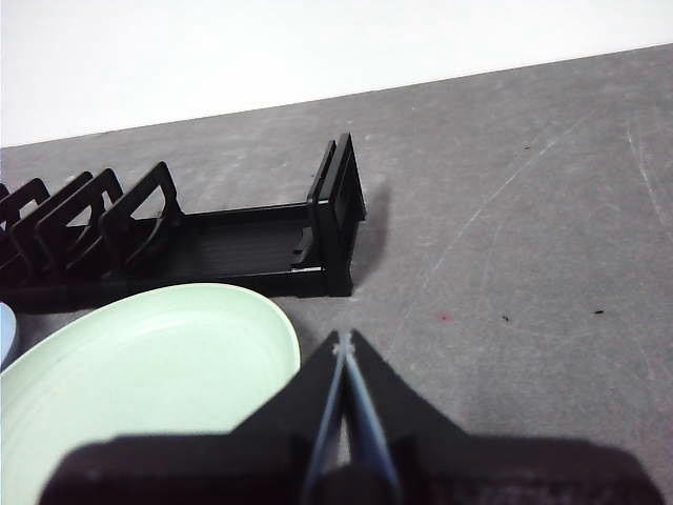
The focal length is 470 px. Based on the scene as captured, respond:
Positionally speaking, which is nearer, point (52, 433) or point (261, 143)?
point (52, 433)

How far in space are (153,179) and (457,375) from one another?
0.30 metres

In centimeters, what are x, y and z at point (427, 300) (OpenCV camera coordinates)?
(5.6, 3.4, 32.2)

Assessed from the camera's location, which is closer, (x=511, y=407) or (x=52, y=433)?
(x=511, y=407)

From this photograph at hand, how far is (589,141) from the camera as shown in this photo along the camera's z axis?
0.47 metres

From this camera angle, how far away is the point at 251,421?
0.08 m

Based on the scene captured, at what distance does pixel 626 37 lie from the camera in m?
0.68

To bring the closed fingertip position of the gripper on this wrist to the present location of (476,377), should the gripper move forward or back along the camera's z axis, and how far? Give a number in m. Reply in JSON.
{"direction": "forward", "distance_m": 0.128}

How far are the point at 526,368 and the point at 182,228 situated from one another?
330 mm

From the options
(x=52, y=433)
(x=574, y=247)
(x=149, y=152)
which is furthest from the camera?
(x=149, y=152)

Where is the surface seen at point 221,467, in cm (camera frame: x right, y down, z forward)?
(-1.4, 2.4, 5.3)

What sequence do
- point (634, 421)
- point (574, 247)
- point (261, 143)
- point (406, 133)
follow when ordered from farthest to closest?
point (261, 143) → point (406, 133) → point (574, 247) → point (634, 421)

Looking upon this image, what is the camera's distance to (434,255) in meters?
0.36

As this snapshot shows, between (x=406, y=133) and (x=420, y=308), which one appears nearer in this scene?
(x=420, y=308)

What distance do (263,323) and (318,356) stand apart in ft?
0.68

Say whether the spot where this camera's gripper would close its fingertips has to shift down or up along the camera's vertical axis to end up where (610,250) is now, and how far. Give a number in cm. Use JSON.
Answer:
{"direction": "up", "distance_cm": 2.6}

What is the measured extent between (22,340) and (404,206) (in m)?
0.33

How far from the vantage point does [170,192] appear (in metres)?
0.44

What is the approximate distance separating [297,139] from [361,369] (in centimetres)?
56.7

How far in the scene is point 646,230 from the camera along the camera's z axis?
33.7 centimetres

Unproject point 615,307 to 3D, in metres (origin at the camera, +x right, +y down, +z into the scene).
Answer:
(0.161, 0.034, 0.284)

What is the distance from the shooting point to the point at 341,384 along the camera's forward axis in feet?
0.35

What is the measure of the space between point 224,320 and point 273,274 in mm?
48

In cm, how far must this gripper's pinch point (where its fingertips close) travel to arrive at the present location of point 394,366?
15.5

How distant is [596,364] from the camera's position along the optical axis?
0.833ft

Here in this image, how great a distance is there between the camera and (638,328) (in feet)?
0.88

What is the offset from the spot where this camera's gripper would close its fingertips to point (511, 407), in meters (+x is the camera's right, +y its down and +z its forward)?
(0.085, 0.054, 0.109)
